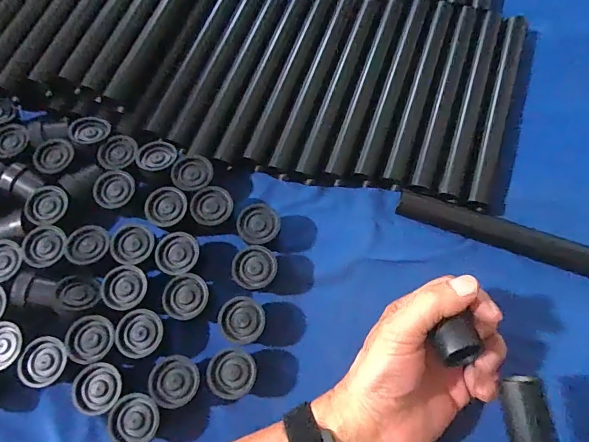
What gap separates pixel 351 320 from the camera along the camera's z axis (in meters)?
0.35

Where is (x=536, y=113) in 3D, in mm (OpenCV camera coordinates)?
(252, -112, 434)

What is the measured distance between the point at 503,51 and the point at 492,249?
210mm

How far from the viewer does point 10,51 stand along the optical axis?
16.18 inches

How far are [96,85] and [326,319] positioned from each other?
0.31 meters

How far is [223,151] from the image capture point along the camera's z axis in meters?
0.39

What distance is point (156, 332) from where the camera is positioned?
32.0cm

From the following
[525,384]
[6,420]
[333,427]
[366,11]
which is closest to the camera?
[525,384]

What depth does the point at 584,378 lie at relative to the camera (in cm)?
32.5

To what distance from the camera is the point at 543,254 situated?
356 mm

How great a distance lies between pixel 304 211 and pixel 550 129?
26.4cm

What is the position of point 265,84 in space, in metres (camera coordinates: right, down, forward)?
(-0.030, -0.137, 0.417)

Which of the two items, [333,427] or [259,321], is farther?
[259,321]

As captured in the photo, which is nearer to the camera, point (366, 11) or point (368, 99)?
point (368, 99)

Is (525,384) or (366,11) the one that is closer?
(525,384)

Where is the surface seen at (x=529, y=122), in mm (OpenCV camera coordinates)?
(240, -100, 425)

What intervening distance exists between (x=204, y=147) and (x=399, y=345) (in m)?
0.25

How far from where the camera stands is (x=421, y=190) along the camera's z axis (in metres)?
0.37

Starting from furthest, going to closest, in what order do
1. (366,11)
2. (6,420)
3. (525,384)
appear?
(366,11) > (6,420) > (525,384)

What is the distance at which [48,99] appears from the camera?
0.41m

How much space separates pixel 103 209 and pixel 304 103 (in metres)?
0.21

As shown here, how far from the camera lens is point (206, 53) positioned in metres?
0.44

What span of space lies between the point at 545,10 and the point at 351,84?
0.29 m
